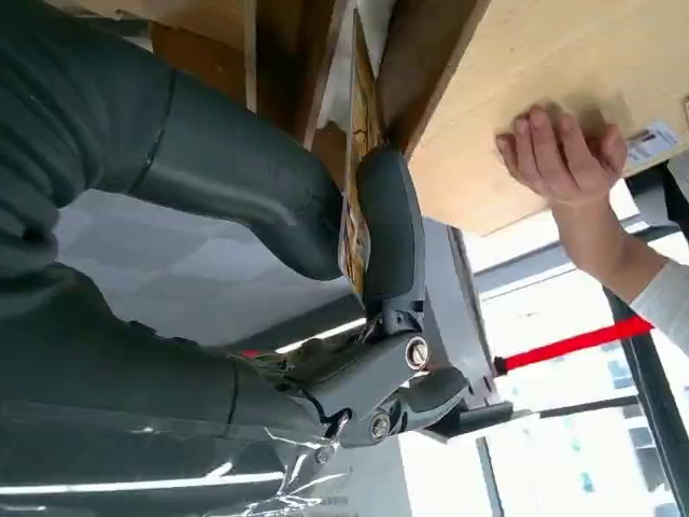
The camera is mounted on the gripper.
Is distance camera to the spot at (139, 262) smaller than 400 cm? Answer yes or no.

Yes

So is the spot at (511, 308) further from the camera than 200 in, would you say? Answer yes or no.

No

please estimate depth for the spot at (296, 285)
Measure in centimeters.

324.2 cm

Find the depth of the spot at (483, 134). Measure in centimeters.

42.9 cm

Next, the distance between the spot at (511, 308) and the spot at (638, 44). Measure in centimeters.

394.3 cm

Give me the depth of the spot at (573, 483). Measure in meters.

3.358 m

